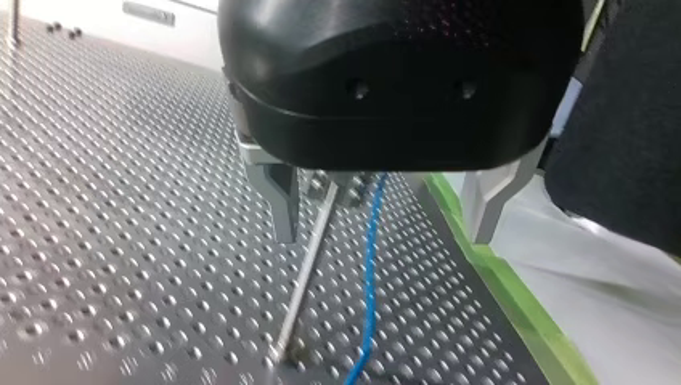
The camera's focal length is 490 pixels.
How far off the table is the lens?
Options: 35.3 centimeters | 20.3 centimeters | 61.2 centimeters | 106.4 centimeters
20.3 centimeters

